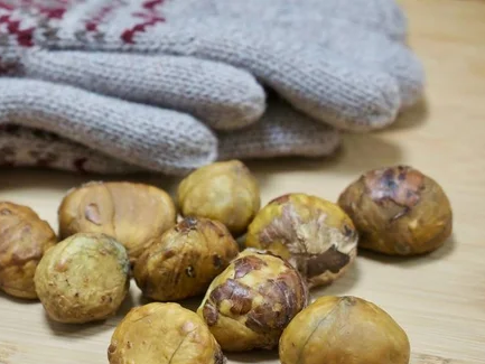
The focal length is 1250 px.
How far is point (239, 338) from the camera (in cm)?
28.2
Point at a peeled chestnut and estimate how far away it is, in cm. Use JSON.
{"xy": [344, 347], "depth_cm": 26.9}
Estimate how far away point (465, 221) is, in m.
0.33
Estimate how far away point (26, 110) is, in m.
0.34
